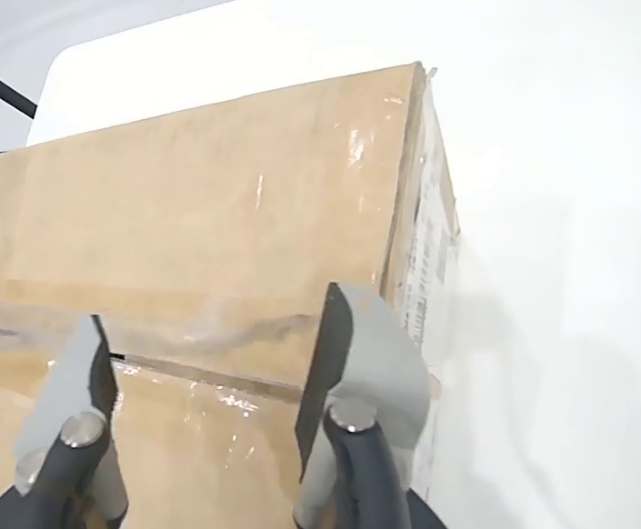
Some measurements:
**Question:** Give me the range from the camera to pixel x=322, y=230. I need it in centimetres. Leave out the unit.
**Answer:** 16.5

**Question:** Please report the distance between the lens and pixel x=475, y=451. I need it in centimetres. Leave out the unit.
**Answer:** 27.0

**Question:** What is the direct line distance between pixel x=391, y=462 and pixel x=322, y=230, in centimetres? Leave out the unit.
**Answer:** 9.9

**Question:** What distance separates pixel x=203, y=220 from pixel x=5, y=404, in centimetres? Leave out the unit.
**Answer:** 14.8

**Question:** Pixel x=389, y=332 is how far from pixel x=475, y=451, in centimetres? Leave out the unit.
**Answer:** 20.9

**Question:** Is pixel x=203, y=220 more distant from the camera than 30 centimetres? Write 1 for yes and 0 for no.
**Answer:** 0

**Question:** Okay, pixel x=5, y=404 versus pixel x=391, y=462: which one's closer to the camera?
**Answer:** pixel x=391, y=462

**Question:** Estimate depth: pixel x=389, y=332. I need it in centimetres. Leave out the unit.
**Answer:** 10.0

